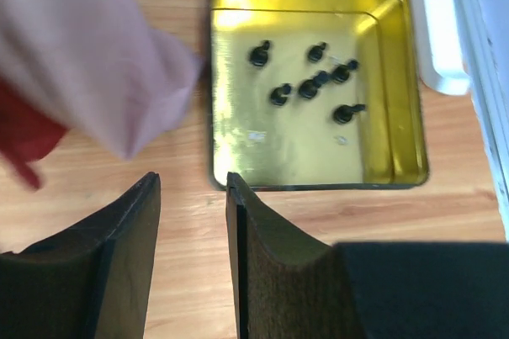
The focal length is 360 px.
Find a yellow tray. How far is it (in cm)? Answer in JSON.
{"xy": [249, 145], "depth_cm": 32.2}
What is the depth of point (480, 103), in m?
0.370
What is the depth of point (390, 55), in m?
0.329
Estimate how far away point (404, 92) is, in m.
0.307
